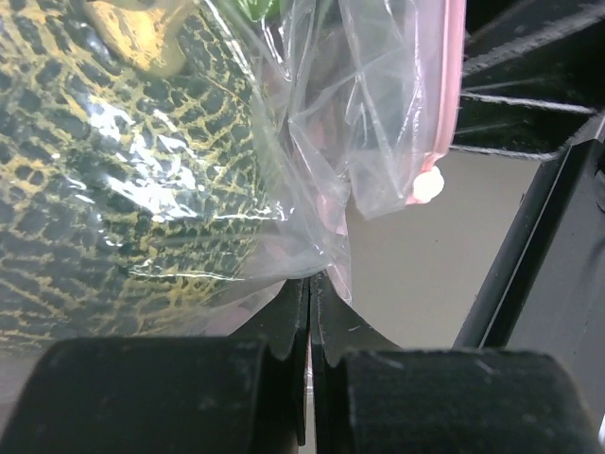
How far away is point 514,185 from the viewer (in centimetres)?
28.2

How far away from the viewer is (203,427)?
1.17 inches

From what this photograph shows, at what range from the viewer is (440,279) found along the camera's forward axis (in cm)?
24.7

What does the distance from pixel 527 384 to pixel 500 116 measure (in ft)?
0.421

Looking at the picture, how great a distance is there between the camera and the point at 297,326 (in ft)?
0.286

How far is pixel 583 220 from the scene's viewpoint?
30.4 cm

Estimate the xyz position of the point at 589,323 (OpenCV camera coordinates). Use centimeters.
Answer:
(22.9, 7.8, 29.6)

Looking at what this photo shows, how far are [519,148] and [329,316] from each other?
0.103 m

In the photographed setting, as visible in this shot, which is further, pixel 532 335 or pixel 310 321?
pixel 532 335

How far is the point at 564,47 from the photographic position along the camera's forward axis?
0.347 feet

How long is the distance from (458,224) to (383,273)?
0.232ft

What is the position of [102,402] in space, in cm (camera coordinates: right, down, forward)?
(-1.7, 1.5, 3.1)

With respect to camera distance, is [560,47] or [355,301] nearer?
[560,47]

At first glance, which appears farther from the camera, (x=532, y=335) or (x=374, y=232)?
(x=532, y=335)

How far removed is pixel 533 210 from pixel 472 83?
221 mm

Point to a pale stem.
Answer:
(142, 36)

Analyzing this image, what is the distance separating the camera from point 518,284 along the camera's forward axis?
10.93 inches

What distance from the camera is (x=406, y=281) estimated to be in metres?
0.236
